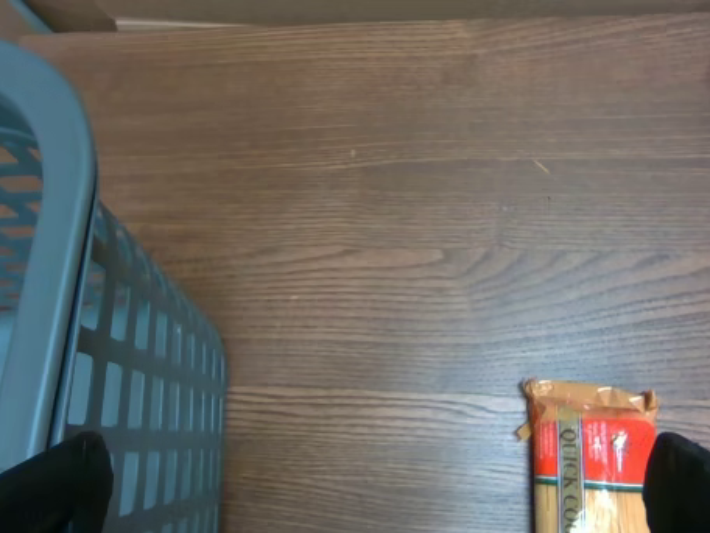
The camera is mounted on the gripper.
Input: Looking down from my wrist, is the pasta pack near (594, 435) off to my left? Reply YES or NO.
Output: NO
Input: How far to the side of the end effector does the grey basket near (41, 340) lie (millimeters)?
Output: left 97 mm
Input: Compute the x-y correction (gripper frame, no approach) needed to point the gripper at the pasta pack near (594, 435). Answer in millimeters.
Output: right 157 mm, then down 179 mm
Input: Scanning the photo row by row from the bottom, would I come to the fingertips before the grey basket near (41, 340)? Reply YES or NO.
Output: YES
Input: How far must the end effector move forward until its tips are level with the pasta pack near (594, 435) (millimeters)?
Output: 199 mm
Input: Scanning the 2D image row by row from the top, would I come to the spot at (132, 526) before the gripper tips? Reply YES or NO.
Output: NO
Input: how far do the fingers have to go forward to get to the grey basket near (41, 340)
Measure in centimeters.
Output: 5.5 cm
